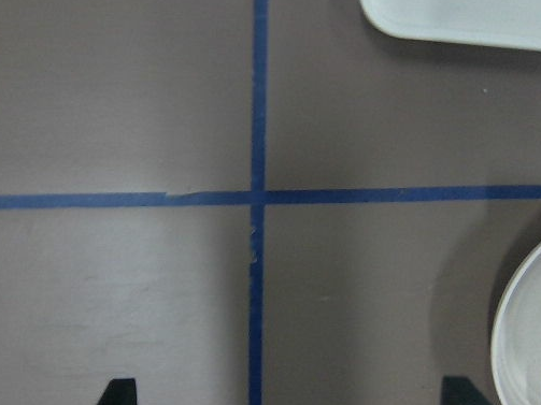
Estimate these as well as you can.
What's the camera depth reading for point [475, 360]? Tell me briefly. Answer: 35.0cm or so.
I'd like the distance from the camera to point [39, 254]. Answer in a sentence. Answer: Its depth is about 31.2cm.
Is it more than 20cm from the camera to point [188, 51]? Answer yes or no. Answer: Yes.
Estimate the camera's range to point [238, 77]. Answer in a sentence. Answer: I'd estimate 30.7cm.
